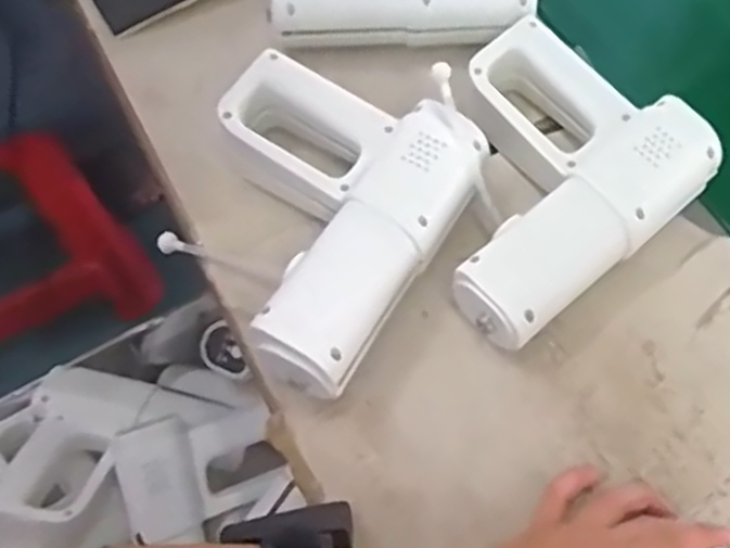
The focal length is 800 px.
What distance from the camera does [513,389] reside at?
0.515m

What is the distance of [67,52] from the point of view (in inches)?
36.38

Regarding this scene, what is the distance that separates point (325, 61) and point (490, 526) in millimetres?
388

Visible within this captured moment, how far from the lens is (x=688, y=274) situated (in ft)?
1.793

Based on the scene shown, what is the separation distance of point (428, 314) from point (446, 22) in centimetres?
24.8

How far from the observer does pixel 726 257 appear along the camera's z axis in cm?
55.0

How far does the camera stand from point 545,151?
0.561 metres

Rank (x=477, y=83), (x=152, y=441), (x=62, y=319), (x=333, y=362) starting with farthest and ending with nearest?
(x=62, y=319)
(x=152, y=441)
(x=477, y=83)
(x=333, y=362)

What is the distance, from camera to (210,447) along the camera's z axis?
30.48 inches

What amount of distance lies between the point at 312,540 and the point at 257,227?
0.244 metres

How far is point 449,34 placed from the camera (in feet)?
2.108

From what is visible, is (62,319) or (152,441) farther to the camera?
(62,319)

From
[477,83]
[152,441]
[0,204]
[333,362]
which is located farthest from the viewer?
[0,204]

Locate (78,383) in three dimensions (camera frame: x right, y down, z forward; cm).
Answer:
(-28.7, 11.0, 83.7)

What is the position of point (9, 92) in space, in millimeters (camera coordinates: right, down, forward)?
(-374, -192, 870)

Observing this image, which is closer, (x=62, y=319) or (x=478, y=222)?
(x=478, y=222)

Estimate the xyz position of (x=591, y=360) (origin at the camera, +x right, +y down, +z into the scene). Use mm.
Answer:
(150, 57, 520)

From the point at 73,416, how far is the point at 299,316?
17.04 inches

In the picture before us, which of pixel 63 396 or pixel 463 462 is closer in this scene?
pixel 463 462

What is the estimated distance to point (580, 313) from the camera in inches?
21.22

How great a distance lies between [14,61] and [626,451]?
0.711 m

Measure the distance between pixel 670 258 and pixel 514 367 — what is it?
0.142 metres

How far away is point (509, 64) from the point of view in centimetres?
59.9
